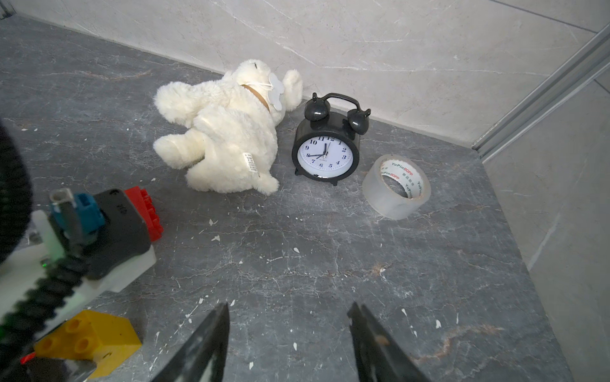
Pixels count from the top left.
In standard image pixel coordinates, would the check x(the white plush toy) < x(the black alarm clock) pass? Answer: yes
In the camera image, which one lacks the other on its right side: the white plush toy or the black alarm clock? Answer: the black alarm clock
